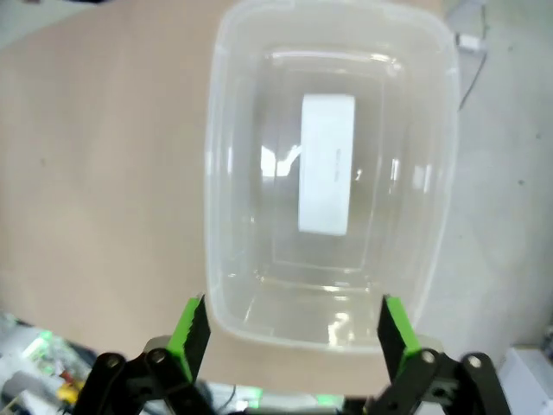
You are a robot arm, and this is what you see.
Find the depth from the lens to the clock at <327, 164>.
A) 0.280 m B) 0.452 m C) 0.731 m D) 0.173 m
A)

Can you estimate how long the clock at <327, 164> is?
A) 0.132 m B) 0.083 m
A)

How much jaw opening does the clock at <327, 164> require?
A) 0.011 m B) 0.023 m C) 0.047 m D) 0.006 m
C)

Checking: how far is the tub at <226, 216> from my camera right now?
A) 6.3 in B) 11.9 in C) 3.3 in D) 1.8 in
B)

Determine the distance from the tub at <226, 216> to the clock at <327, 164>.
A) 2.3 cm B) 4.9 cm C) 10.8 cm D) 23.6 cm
C)

